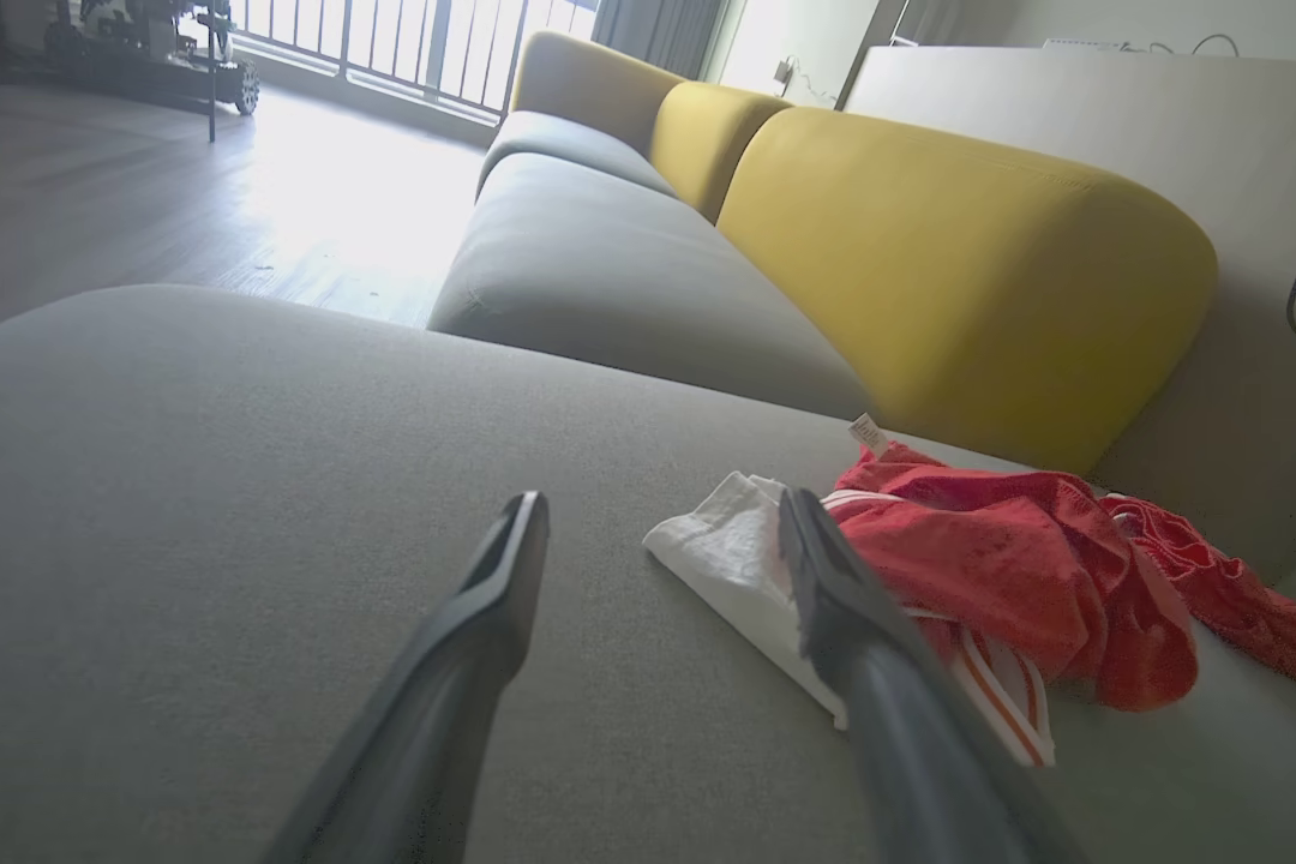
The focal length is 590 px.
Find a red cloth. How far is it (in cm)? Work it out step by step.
Pixel: (1284, 631)
Opposite edges: (1208, 626), (1247, 566)
Span in the image = √((1247 − 1208)² + (626 − 566)²) = 72 px
True span ≈ 5.3 cm
Distance = focal length × true span / span in the image = 590 × 5.3 / 72 = 43.4 cm
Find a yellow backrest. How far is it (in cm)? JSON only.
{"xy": [1001, 277], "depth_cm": 68.5}
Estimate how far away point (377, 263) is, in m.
1.47
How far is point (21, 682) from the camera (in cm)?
16.8
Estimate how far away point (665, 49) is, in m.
3.10
